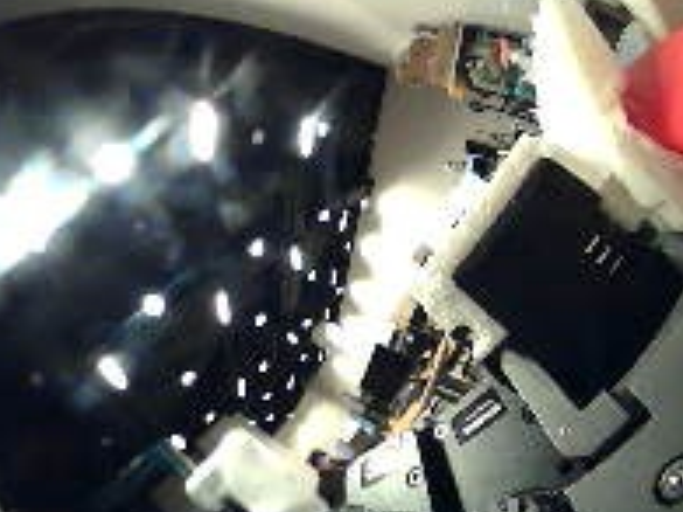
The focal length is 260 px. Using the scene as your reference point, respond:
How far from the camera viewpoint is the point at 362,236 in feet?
23.308

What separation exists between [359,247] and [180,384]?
527.8 centimetres

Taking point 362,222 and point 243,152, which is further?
point 362,222

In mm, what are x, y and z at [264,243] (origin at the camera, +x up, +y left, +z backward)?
(204, 1392, -4703)

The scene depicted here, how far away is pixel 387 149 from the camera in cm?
612.5

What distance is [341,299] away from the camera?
26.147 feet

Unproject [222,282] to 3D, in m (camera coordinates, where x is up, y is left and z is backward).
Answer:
(-0.471, 1.998, -4.274)

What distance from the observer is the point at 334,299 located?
304.46 inches

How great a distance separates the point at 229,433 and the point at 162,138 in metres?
6.407

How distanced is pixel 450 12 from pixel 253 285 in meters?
4.903

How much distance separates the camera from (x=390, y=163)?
6.166 meters

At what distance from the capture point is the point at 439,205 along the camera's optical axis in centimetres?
571.1

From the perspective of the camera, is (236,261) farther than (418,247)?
No

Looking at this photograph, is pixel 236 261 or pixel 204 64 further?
pixel 236 261

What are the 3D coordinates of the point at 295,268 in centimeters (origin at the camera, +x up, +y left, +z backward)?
(-26.5, 94.7, -550.5)

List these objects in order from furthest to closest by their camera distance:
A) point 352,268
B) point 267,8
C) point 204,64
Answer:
point 352,268 > point 204,64 > point 267,8

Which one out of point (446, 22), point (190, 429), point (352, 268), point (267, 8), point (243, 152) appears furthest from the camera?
point (352, 268)

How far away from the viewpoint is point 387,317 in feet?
23.234

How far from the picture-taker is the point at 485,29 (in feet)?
4.179

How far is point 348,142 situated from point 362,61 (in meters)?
1.782

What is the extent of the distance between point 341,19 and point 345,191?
13.715 feet

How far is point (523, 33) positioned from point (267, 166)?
3768 mm

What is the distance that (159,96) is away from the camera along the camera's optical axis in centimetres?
224.9
